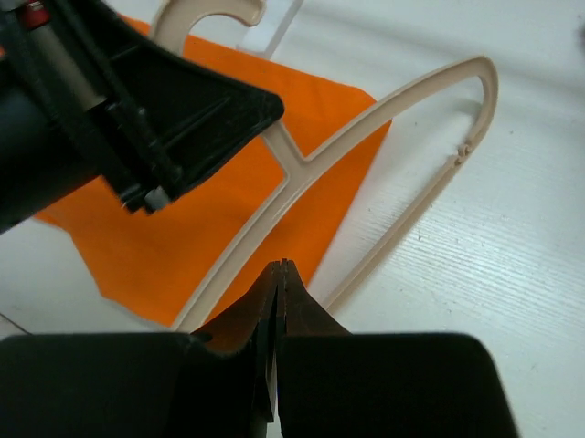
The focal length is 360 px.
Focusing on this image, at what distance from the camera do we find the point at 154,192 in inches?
5.77

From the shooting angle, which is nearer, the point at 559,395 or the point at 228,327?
the point at 228,327

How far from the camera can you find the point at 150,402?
0.099 ft

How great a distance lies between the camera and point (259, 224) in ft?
0.698

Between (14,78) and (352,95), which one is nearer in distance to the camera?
(14,78)

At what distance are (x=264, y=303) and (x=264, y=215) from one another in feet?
0.391

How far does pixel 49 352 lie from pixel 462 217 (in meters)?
0.334

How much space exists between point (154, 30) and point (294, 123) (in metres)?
0.189

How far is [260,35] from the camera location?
38.9 cm

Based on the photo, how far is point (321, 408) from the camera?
0.097 ft

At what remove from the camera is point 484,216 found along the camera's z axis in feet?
1.038

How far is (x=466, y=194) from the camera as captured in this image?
325mm

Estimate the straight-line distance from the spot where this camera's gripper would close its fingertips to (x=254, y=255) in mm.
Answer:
162

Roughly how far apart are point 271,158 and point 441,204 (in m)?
0.160

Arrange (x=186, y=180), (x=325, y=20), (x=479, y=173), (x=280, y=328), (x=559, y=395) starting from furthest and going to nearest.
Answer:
(x=325, y=20)
(x=479, y=173)
(x=559, y=395)
(x=186, y=180)
(x=280, y=328)

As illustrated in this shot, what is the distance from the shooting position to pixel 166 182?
15.4 cm

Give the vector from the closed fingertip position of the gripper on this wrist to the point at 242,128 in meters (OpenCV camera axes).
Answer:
(-0.022, -0.069, 0.041)

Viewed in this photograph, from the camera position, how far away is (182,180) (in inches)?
6.36

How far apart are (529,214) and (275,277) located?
0.933 ft

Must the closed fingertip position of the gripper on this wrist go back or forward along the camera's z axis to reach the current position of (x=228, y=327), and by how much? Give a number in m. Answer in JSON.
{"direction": "back", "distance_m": 0.067}

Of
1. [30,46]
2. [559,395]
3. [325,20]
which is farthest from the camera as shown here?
[325,20]

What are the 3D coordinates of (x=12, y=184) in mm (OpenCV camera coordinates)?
(-103, -13, 130)

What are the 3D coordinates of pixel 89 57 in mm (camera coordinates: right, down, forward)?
(-74, -59, 128)

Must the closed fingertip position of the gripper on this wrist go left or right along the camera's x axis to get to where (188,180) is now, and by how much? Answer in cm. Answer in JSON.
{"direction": "left", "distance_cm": 4.3}

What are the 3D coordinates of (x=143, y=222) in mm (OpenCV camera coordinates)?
(-142, 0, 340)

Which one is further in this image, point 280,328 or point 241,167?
point 241,167

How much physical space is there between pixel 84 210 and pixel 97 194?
2.0 cm
